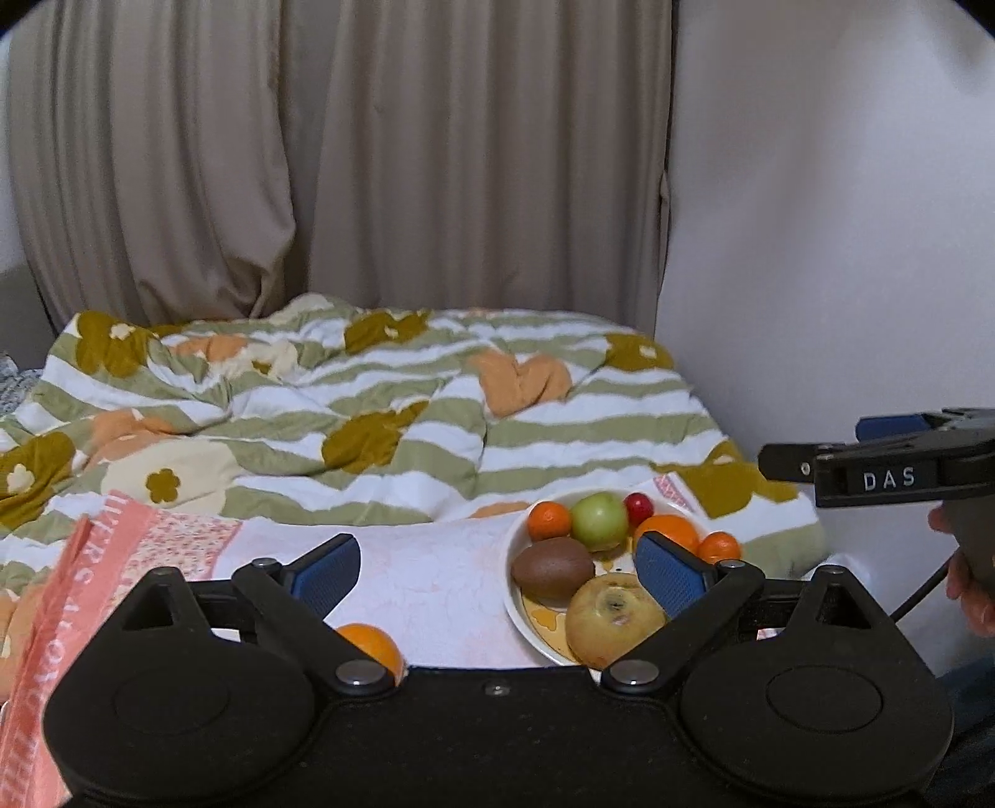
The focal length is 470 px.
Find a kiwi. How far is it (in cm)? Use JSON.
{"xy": [554, 568], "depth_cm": 33.9}
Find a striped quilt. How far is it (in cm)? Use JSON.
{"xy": [326, 411], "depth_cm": 85.2}
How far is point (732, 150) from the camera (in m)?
0.875
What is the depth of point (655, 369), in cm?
106.4
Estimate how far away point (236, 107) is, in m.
0.851
